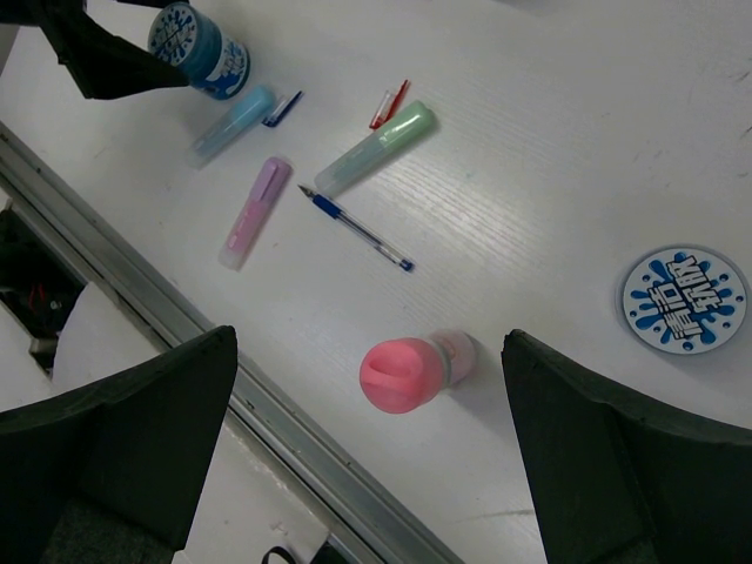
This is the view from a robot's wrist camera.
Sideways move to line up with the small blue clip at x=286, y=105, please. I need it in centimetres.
9 cm to the left

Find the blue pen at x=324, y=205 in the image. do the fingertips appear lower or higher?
lower

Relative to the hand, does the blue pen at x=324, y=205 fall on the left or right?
left

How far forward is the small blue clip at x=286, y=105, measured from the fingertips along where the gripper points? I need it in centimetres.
34 cm

